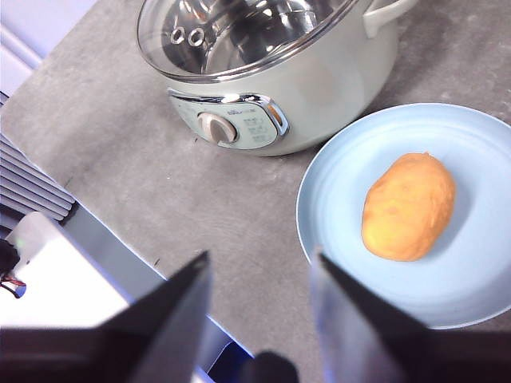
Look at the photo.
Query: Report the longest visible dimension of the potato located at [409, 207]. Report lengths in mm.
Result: Estimated 89 millimetres.
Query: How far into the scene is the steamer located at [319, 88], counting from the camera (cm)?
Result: 30.5 centimetres from the camera.
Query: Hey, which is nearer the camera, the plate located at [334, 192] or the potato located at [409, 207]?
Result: The potato sits closer.
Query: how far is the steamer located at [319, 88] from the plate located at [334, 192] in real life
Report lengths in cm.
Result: It comes to 10.1 centimetres.
